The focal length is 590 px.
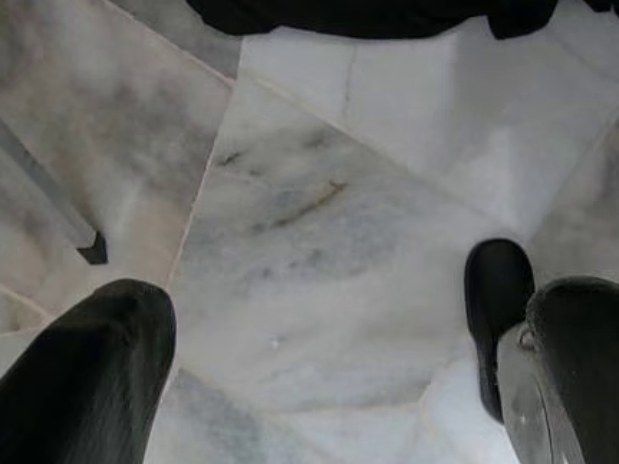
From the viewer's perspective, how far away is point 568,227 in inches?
23.25

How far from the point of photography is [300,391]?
2.082 ft

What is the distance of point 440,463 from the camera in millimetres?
616

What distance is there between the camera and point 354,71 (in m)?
0.609

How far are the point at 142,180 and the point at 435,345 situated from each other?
36.7 cm

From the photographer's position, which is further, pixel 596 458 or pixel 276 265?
pixel 276 265

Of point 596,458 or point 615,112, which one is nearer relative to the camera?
point 596,458

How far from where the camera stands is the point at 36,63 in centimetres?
65.7

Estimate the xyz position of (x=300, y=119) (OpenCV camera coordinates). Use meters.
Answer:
(-0.008, -0.117, 0.621)

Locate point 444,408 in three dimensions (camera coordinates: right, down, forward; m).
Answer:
(0.147, 0.191, 0.614)

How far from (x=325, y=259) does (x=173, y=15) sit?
0.306 meters

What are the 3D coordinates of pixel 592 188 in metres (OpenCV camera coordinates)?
(0.289, -0.044, 0.586)

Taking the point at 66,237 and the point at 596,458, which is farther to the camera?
the point at 66,237

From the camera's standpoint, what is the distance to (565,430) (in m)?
0.089

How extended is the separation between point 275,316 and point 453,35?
1.135 ft

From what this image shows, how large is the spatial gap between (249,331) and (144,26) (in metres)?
0.347

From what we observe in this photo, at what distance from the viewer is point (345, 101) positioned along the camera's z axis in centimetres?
61.3

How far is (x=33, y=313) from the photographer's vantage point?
0.673 metres

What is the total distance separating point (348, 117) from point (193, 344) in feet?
0.989

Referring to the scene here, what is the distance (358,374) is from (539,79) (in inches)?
14.07

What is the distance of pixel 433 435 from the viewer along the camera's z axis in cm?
61.6
